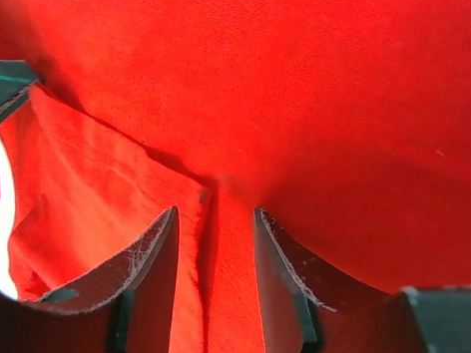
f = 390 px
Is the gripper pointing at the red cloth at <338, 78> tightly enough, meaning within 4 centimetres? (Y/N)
N
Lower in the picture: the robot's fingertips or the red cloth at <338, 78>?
the robot's fingertips
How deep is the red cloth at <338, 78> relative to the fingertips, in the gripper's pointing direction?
~1.5 centimetres
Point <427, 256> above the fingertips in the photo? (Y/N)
N
